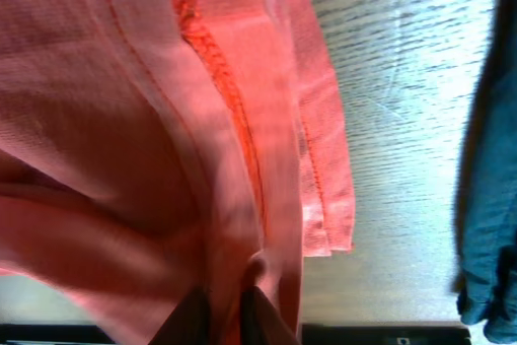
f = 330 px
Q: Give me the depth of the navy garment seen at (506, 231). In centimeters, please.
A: 13
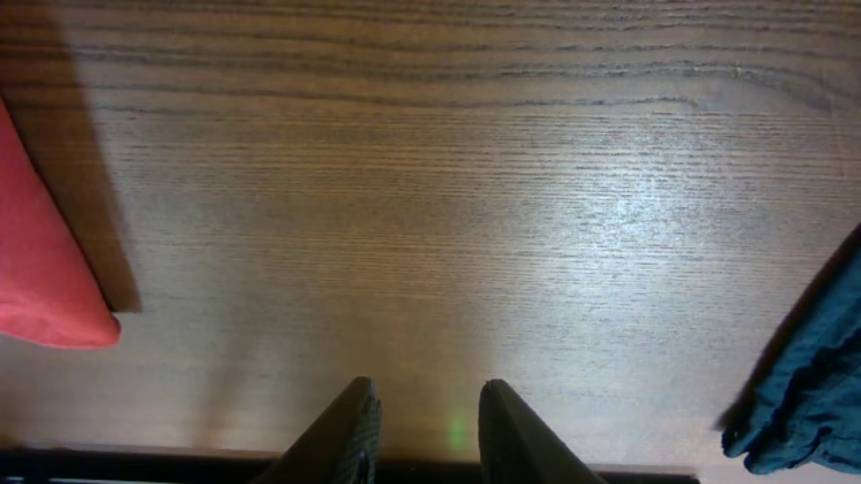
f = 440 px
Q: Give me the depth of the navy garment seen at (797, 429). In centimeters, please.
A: 25
